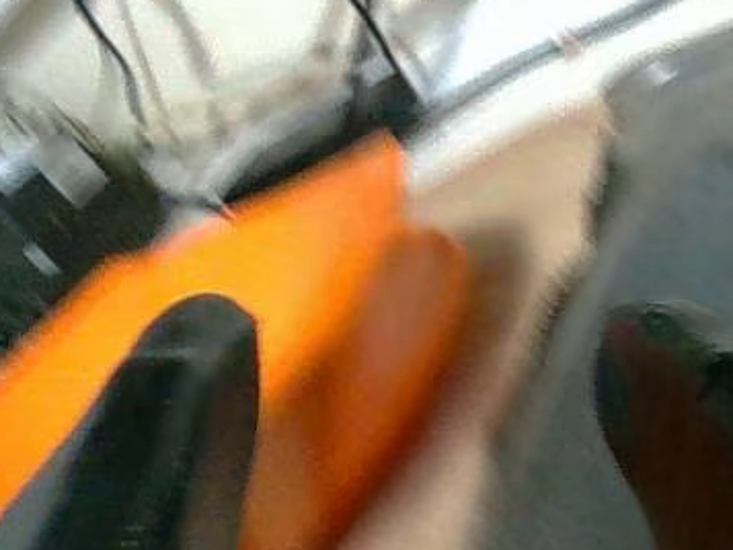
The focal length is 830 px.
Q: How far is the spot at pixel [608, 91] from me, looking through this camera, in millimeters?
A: It's roughly 324 millimeters from the lens.
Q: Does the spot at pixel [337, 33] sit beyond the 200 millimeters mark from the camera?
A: Yes.
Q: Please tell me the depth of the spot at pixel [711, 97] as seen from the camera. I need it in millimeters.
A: Somewhere near 278 millimeters.
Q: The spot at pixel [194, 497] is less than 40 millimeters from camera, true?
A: No.
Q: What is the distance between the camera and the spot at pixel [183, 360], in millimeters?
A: The spot at pixel [183, 360] sits about 80 millimeters away.
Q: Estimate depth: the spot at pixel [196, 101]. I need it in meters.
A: About 0.581 meters from the camera.
